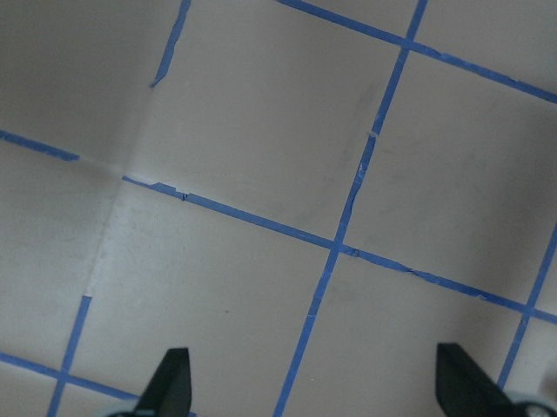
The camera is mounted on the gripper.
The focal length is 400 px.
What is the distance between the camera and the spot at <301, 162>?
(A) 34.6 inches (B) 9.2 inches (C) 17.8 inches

C

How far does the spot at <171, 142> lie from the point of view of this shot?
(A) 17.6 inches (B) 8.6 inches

A

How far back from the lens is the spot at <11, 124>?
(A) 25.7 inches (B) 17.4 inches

B

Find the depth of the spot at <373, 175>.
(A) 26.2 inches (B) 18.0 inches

B

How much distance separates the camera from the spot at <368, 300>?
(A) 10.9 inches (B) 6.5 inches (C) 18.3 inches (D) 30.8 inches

C

